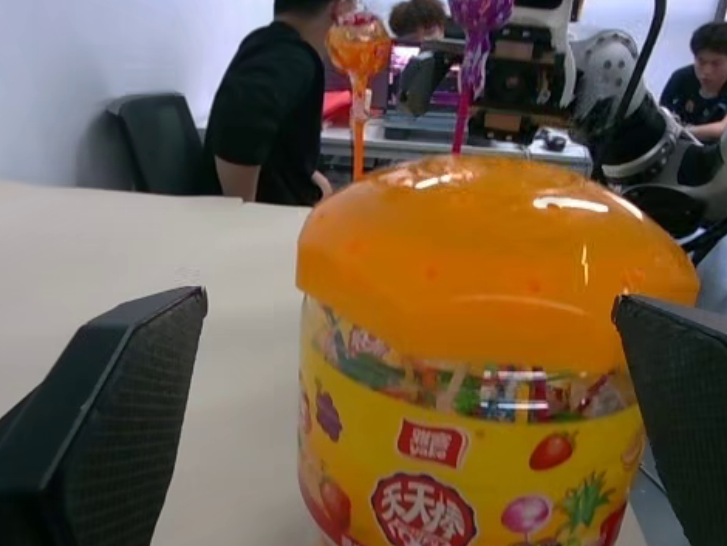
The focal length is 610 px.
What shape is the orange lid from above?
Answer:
round
Looking at this photo, what's the depth of pixel (398, 435)?
Answer:
17.9 centimeters.
Between pixel (319, 373) and the jar at pixel (491, 407), what's the distance?
Answer:
5.9 centimeters.
Is the jar at pixel (491, 407) less than 11 centimeters from the camera? Write 1 for yes and 0 for no.
Answer:
0
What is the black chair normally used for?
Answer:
sitting on
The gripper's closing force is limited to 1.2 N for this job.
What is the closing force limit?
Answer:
1.2 N
what is distance of pixel (673, 450) to the camera
Answer:
8.2 centimeters.
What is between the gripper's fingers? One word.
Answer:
jar
